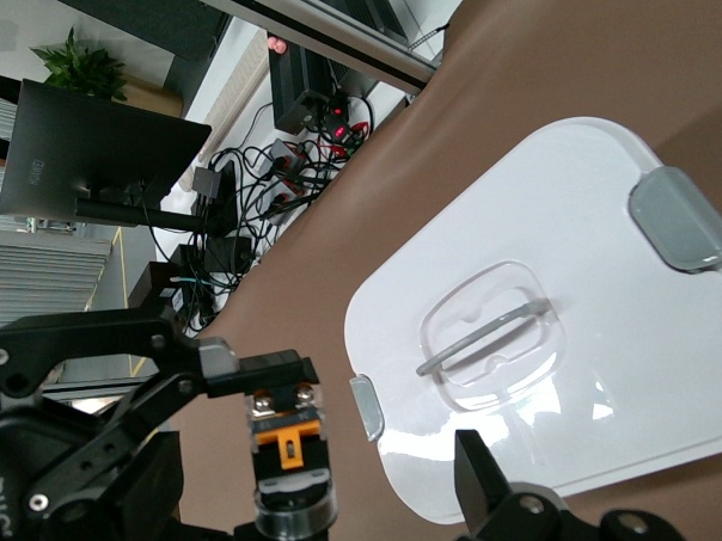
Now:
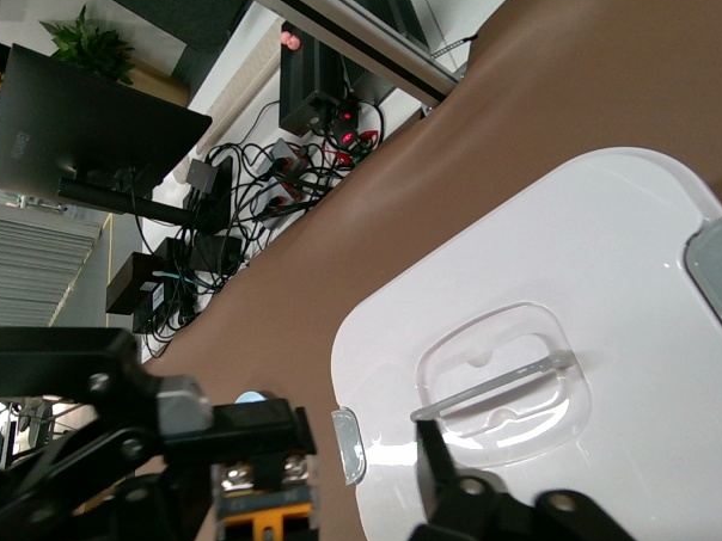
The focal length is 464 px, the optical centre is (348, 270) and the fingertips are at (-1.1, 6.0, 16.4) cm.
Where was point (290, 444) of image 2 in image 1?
[299, 378]
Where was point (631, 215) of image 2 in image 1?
[585, 175]
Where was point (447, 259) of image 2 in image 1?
[438, 231]
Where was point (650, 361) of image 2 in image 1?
[610, 298]
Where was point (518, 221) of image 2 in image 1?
[493, 191]
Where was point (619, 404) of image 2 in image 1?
[589, 337]
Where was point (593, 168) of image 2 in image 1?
[552, 138]
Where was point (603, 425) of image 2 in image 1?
[577, 357]
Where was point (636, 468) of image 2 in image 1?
[606, 389]
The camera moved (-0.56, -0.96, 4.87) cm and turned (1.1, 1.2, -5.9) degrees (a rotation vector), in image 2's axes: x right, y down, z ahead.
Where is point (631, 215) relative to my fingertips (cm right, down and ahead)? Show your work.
In image 1: (585, 175)
Lens distortion: small
With the camera's turn undone = (585, 175) rotated by (-1.1, -1.2, 5.9) degrees = (580, 209)
Disparity in x = 580 - 631 = -51 px
Pixels from centre = 580 - 348 = 232 px
Depth = (focal length * move right - pixels from centre * move ahead) / disparity = (464 * (-0.56) - 232 * 4.87) / (-51) = (-259.84 - 1129.84) / (-51) = -1389.68 / (-51) = 27.2 cm
Right of the camera ≈ 16.7 cm
Down from the camera ≈ -3.3 cm
Offset = (right, down, depth) - fingertips = (16.7, -3.3, 27.2) - (-1.1, 6.0, 16.4) = (17.8, -9.3, 10.8) cm
Between the fingers? no
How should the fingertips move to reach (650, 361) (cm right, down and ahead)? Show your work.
In image 1: (610, 298)
Lens distortion: small
With the camera's turn undone = (610, 298) rotated by (-1.1, -1.2, 5.9) degrees = (593, 333)
Disparity in x = 593 - 650 = -57 px
Pixels from centre = 593 - 348 = 245 px
Depth = (focal length * move right - pixels from centre * move ahead) / disparity = (464 * (-0.56) - 245 * 4.87) / (-57) = (-259.84 - 1193.15) / (-57) = -1452.99 / (-57) = 25.5 cm
Right of the camera ≈ 16.9 cm
Down from the camera ≈ 5.0 cm
Offset = (right, down, depth) - fingertips = (16.9, 5.0, 25.5) - (-1.1, 6.0, 16.4) = (18.0, -1.0, 9.1) cm
Between the fingers? no
